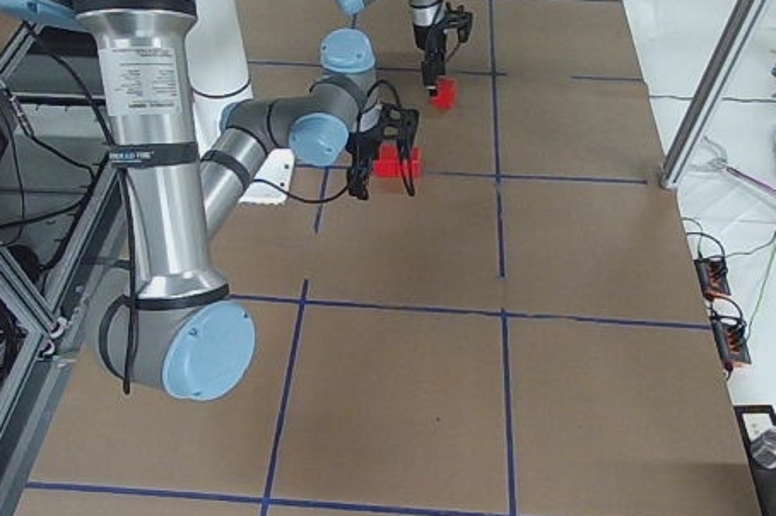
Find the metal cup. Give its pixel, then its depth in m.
(770, 446), 1.086 m
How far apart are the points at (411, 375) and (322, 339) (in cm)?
18.5
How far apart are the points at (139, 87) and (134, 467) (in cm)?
66.8
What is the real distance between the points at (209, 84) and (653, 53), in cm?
140.4
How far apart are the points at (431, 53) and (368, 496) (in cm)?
102.4
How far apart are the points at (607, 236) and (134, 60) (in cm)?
103.5
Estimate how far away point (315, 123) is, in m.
0.875
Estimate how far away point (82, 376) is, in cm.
115.2
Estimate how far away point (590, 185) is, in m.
1.449
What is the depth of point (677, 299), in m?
1.258
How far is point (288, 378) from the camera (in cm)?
115.4
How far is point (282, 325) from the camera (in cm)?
122.0
